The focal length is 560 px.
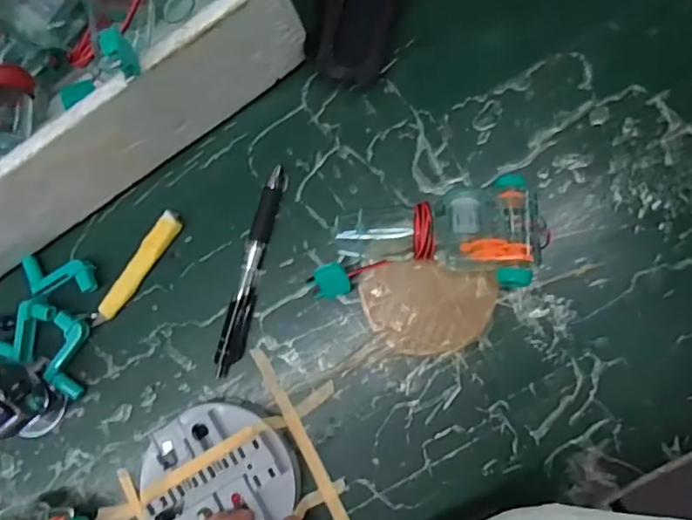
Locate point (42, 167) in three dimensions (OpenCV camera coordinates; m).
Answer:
(-0.174, -0.053, 0.320)

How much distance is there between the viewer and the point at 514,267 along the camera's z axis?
326 mm

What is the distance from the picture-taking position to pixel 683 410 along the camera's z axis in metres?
0.335

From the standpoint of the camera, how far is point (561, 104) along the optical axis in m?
0.359

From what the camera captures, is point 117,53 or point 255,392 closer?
point 117,53

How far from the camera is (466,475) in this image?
1.155 feet

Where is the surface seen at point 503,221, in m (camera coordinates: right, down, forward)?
(0.095, -0.023, 0.336)

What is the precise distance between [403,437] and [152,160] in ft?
0.815

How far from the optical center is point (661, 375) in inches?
13.34

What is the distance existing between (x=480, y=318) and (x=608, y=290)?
8.1cm

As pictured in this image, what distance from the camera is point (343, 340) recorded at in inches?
14.54

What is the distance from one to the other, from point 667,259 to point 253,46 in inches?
11.12

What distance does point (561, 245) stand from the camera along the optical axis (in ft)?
1.152

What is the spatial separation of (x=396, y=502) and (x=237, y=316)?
15.8cm

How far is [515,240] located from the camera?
0.334 metres

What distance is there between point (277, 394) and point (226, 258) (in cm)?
10.0

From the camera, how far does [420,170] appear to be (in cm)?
37.1

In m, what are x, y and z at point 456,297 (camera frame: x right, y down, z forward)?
(0.071, 0.024, 0.359)

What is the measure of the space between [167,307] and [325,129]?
0.165 m

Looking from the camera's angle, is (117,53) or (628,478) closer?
(117,53)
